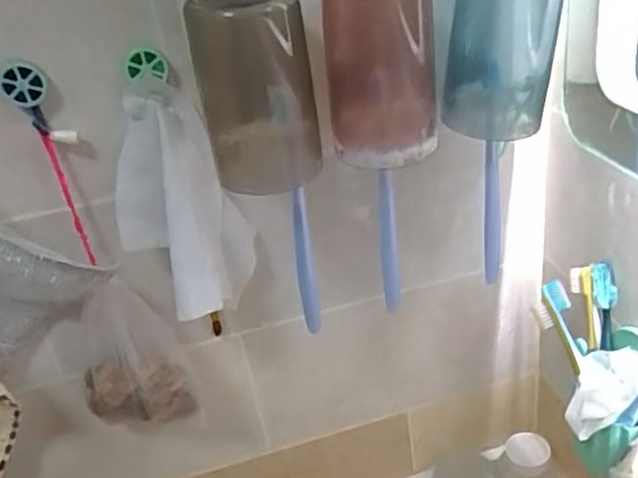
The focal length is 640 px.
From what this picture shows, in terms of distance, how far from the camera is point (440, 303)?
0.607 metres

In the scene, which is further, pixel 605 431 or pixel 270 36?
pixel 605 431

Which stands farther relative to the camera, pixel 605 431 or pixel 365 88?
pixel 605 431

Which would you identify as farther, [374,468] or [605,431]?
[374,468]

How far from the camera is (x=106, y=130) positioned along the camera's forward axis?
47.8cm

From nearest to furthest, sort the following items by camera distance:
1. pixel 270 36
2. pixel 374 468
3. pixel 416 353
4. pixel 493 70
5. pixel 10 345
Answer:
pixel 270 36
pixel 493 70
pixel 10 345
pixel 416 353
pixel 374 468

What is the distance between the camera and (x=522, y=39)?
0.415m

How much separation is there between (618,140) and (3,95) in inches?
18.15

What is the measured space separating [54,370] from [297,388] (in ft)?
0.719

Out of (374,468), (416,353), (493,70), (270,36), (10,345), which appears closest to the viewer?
(270,36)

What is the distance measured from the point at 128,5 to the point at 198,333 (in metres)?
0.275

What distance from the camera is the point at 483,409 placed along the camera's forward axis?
70.5 cm

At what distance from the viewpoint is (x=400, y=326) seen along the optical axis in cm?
61.5

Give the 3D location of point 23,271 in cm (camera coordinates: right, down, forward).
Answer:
(-21.7, 2.5, 49.5)

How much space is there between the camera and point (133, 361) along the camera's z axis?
53.1 cm

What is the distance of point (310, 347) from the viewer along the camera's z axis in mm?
614

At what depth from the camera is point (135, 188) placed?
0.508 m

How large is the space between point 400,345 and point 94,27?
383 millimetres

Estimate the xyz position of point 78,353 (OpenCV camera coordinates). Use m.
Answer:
(-0.203, 0.098, 0.562)

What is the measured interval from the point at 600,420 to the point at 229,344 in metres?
0.323

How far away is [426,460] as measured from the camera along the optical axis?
71.8cm

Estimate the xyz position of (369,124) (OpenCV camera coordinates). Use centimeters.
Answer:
(3.5, -7.6, 42.7)

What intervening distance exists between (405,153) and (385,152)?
13 millimetres
